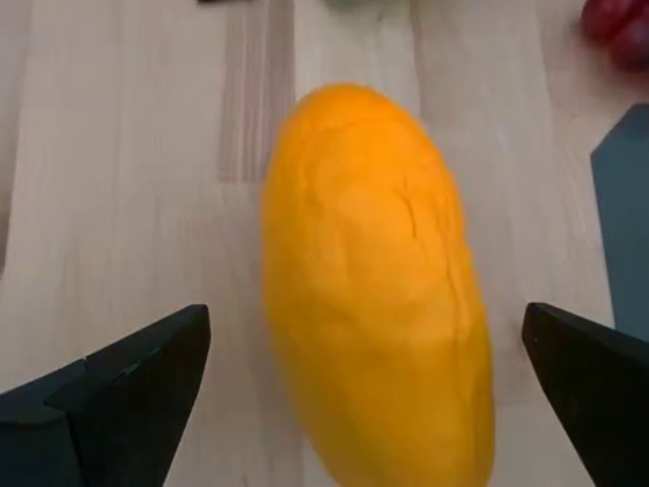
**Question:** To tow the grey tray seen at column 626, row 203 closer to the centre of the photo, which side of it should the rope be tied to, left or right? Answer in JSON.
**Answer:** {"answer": "left"}

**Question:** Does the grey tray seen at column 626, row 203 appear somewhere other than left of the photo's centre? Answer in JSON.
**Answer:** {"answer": "yes"}

